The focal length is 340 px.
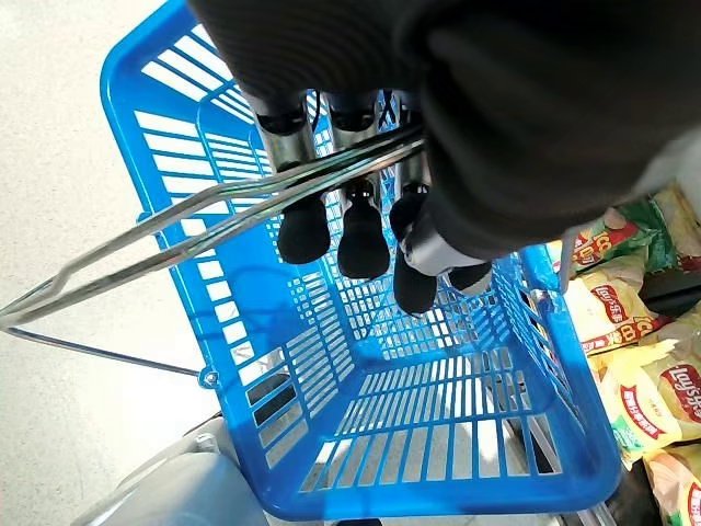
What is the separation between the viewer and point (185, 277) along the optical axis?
263mm

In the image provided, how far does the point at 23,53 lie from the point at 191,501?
1326 millimetres

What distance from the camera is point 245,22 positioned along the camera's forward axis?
0.062 meters

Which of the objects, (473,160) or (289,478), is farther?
(289,478)

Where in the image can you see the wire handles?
(164, 241)

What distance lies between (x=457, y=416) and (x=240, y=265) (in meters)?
0.244

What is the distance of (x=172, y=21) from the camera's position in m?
0.229

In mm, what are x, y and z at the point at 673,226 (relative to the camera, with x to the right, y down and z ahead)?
(393, -70, 428)

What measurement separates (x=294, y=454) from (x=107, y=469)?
0.968 meters

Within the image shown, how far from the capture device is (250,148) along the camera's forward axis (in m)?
0.384

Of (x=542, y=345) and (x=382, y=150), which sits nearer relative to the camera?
(x=382, y=150)

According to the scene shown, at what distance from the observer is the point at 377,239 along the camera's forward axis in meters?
0.127

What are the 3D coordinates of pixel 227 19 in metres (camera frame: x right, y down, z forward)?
(-0.024, -0.047, 0.062)

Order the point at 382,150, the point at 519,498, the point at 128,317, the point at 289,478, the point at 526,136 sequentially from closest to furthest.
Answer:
the point at 526,136 → the point at 382,150 → the point at 519,498 → the point at 289,478 → the point at 128,317

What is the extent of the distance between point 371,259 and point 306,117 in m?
0.051

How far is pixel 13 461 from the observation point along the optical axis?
0.928 meters

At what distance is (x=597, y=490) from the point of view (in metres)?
0.186

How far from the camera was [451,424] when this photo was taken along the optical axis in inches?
11.18
